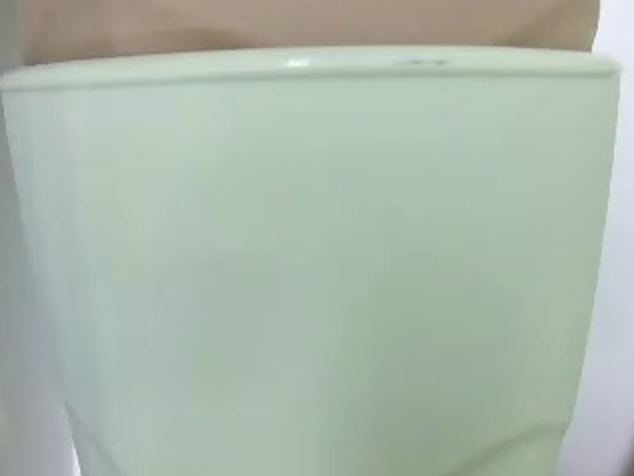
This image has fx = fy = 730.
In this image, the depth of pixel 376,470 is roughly 2.6 inches.
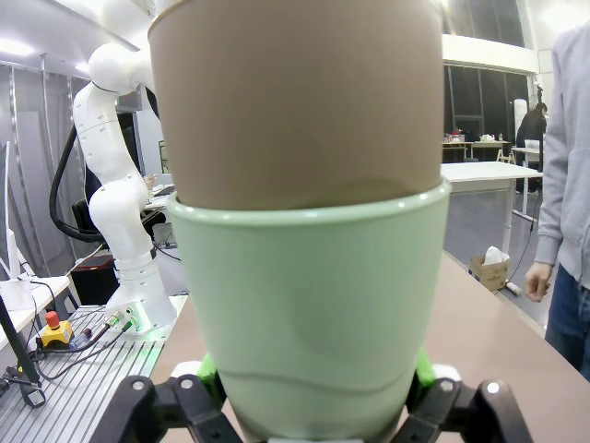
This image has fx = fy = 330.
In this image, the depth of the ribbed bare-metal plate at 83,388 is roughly 22.8 inches.
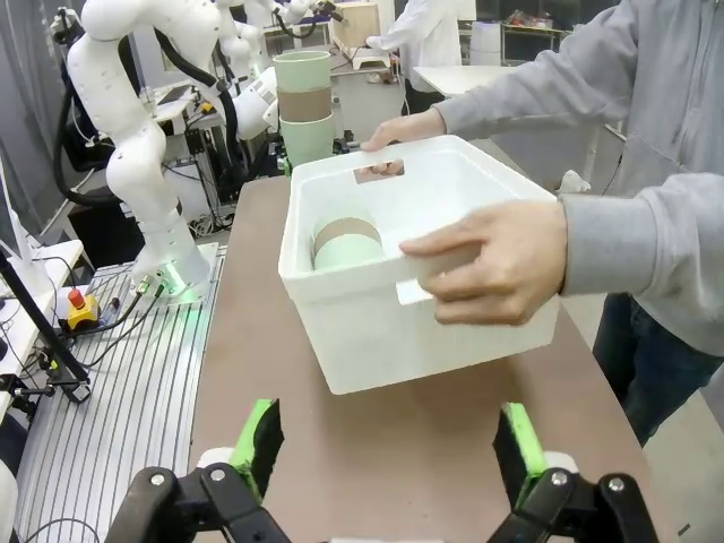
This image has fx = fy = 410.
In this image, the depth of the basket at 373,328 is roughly 14.1 inches.
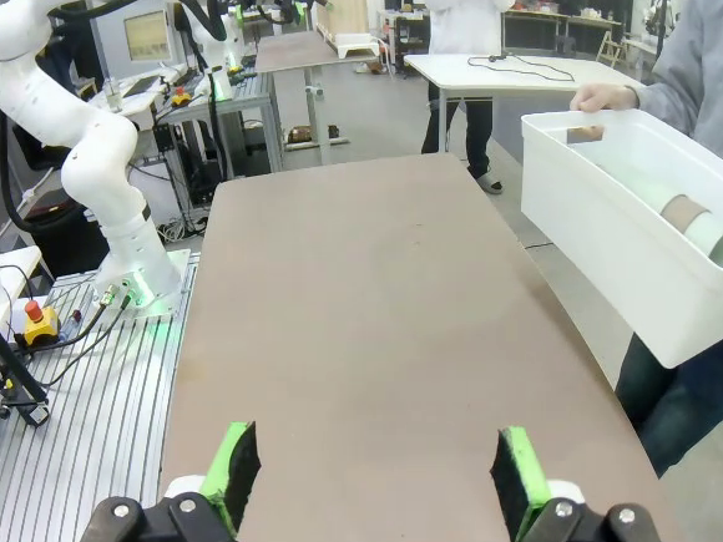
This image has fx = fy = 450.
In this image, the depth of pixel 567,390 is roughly 21.2 inches.
